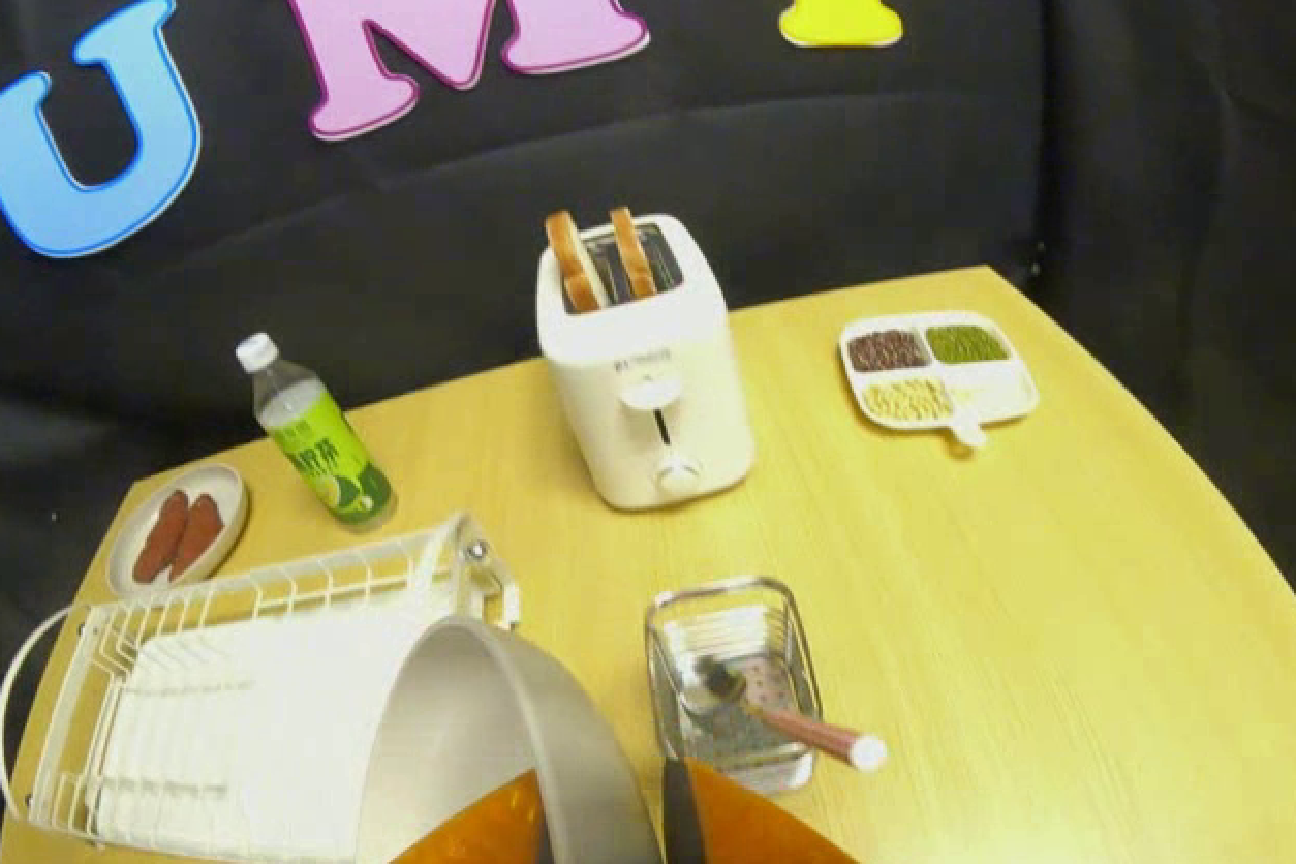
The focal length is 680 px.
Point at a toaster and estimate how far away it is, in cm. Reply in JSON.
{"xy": [637, 354], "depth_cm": 37.8}
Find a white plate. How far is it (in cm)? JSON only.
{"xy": [205, 478], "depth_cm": 63.5}
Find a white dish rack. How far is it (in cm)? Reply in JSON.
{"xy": [224, 695], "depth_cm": 42.5}
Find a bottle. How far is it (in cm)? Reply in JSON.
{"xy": [296, 410], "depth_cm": 44.6}
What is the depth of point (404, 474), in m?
0.579
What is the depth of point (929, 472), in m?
0.434
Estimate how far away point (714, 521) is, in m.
0.452
